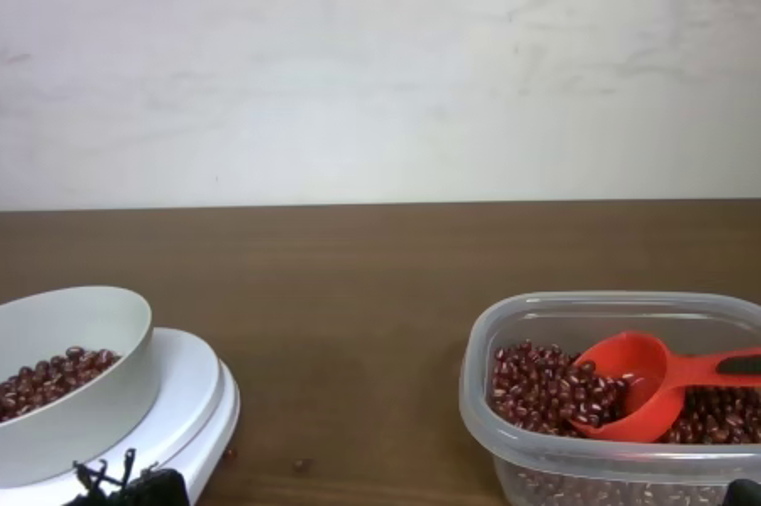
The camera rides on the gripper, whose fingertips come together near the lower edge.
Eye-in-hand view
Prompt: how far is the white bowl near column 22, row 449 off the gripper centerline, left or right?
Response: 0.192 m left, approximately.

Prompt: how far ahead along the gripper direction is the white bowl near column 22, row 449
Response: It's 0.116 m.

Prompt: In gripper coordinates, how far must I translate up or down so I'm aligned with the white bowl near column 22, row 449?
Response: Move 0.086 m down.

